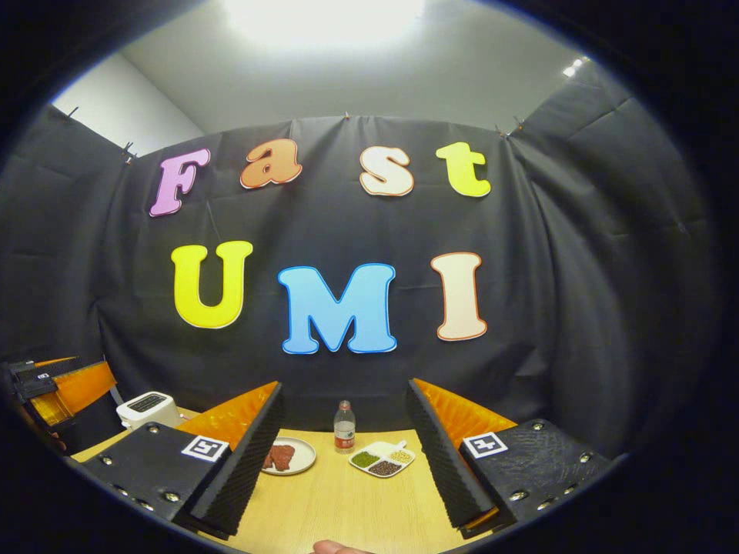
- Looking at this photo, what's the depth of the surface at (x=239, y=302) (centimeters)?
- Close to 67.1 centimeters.
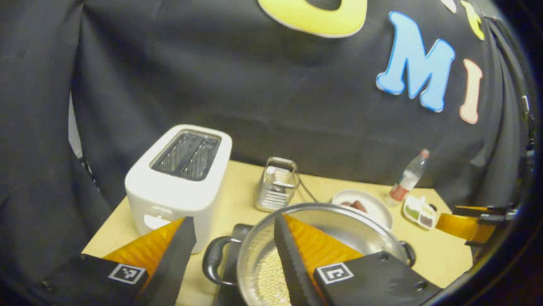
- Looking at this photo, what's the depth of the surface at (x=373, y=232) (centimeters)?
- Close to 29.5 centimeters.
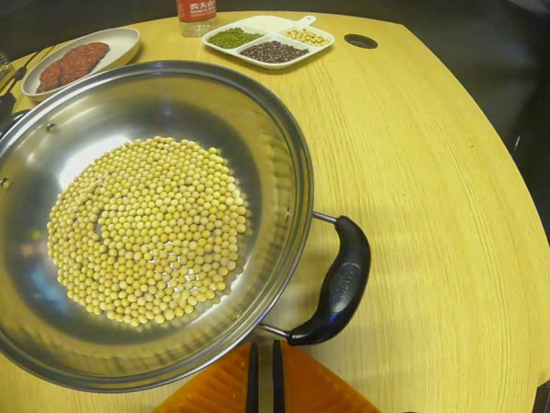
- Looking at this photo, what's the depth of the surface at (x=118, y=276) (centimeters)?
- Close to 17.7 centimeters.
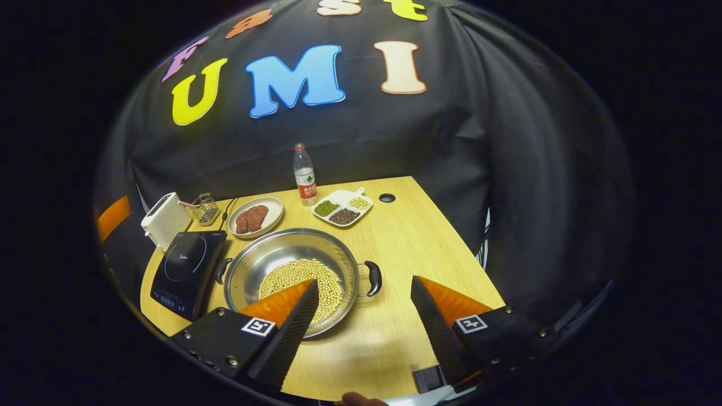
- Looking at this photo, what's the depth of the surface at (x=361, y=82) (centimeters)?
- Close to 46.1 centimeters.
